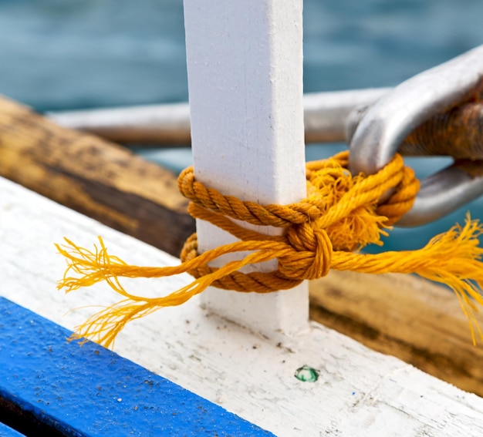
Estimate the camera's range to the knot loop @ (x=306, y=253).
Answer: 43.9 centimetres
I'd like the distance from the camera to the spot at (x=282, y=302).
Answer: 46.0 centimetres
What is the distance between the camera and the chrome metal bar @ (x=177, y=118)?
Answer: 77.1 centimetres
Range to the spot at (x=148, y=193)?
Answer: 67.6 centimetres
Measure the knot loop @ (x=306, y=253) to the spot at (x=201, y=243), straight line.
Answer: 5.5 centimetres
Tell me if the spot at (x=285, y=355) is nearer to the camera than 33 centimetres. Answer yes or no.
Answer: no
